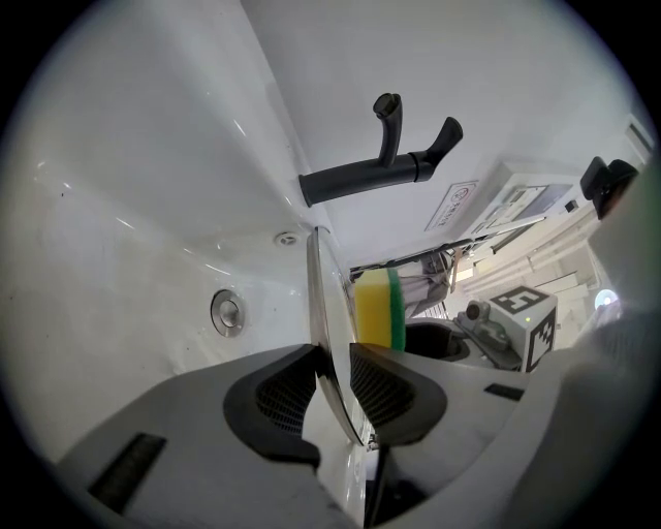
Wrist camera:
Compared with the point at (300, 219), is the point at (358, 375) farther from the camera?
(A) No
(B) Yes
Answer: (A)
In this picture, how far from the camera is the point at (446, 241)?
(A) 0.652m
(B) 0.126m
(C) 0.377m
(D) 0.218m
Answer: (A)
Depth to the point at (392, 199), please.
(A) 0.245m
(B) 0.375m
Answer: (B)
